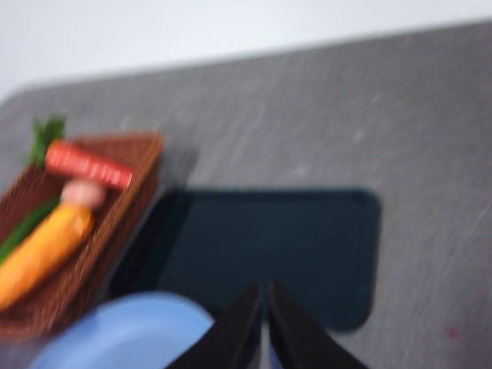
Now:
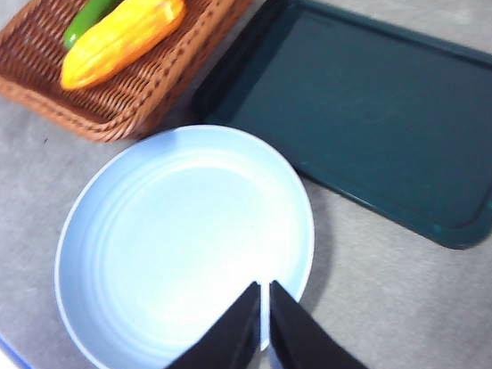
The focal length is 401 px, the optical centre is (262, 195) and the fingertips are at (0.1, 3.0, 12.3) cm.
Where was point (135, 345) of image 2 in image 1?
out of view
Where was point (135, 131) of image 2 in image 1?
[57, 324]
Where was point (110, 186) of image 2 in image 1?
out of view
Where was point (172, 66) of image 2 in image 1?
[83, 264]
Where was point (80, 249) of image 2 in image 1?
out of view
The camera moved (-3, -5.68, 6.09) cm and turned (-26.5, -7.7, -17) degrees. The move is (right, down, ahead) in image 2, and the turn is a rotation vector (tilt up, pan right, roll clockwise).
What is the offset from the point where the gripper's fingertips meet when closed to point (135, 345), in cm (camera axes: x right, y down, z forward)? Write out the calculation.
In image 1: out of view, so can't triangulate
Depth ≈ 28.5 cm
Right of the camera = (x − centre x) × depth / focal length = (135 − 262) × 28.5 / 401 = -9.0 cm
Down from the camera = (y − centre y) × depth / focal length = (345 − 195) × 28.5 / 401 = 10.7 cm
From the fingertips = (right, down, depth) − fingertips = (-9.0, 10.7, 28.5) − (0.1, 3.0, 12.3) = (-9.1, 7.7, 16.2) cm
Would closing now pinch that exact spot? no
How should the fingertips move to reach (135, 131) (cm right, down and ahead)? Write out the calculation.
In image 1: (57, 324)
Lens distortion: small
Corrected for the turn = (57, 324) rotated by (26.5, 7.7, 17) degrees = (122, 81)
Disparity in y = 81 − 131 = -50 px
Pixels from centre = 81 − 195 = -114 px
Depth = (focal length × move down − pixels from centre × move ahead) / disparity = (401 × (-5.68) − (-114) × 6.09) / (-50) = (-2277.68 − (-694.26)) / (-50) = -1583.42 / (-50) = 31.7 cm
Right of the camera = (x − centre x) × depth / focal length = (135 − 262) × 31.7 / 401 = -10.0 cm
Down from the camera = (y − centre y) × depth / focal length = (131 − 195) × 31.7 / 401 = -5.1 cm
From the fingertips = (right, down, depth) − fingertips = (-10.0, -5.1, 31.7) − (0.1, 3.0, 12.3) = (-10.1, -8.1, 19.4) cm
Would closing now pinch that exact spot? no
